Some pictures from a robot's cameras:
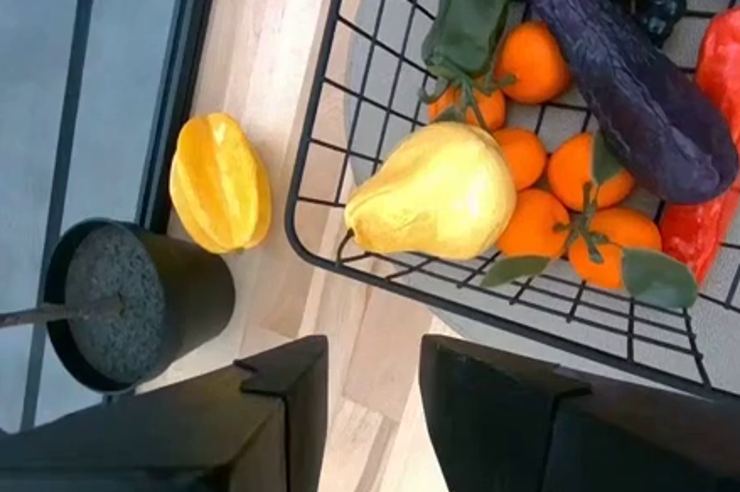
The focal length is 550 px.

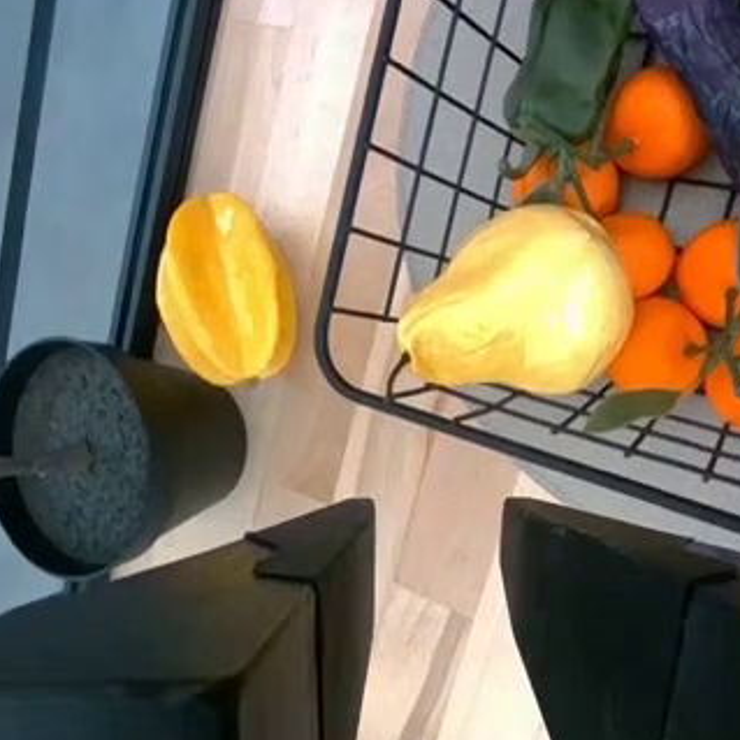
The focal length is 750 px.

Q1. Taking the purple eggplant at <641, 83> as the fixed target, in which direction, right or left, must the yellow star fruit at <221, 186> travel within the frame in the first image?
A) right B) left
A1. A)

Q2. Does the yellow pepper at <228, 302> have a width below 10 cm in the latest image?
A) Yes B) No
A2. A)

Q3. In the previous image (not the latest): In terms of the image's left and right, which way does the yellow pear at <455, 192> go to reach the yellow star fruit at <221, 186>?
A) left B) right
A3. A)

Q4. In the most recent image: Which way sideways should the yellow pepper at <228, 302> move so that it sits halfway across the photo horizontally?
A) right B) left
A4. A)

